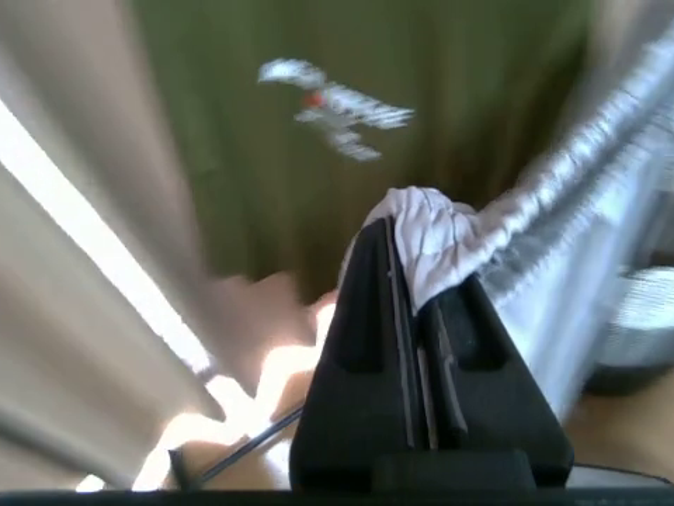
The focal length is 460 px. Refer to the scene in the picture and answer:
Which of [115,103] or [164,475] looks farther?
[164,475]

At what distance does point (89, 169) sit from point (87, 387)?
1.340 ft

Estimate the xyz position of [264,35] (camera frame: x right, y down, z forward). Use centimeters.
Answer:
(-6.6, -20.0, 42.6)

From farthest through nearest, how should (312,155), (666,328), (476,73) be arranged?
(666,328) → (312,155) → (476,73)

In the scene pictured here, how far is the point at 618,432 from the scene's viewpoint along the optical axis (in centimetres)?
93.6

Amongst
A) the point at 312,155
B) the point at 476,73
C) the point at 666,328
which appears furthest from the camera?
the point at 666,328

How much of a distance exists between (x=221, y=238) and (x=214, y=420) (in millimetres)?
517

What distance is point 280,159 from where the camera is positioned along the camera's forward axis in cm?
55.4

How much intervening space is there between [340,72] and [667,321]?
0.672 metres

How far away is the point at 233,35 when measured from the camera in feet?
1.435

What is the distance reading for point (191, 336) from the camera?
82.8 centimetres

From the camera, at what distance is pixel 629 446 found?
91.7 cm

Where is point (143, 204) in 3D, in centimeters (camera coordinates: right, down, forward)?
(-25.6, -6.4, 62.5)

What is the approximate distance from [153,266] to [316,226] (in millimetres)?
249

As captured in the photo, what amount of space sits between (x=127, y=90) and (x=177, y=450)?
74.9cm

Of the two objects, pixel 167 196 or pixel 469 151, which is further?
pixel 167 196

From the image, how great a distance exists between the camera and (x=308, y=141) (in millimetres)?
514

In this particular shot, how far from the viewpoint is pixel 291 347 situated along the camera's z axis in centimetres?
97.6

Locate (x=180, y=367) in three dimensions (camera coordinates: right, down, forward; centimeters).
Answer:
(-29.5, 21.6, 88.3)

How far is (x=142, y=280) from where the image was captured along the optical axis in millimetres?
693

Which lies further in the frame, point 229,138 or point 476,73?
point 229,138

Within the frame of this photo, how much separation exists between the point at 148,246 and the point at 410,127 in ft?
1.352

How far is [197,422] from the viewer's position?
3.310 feet
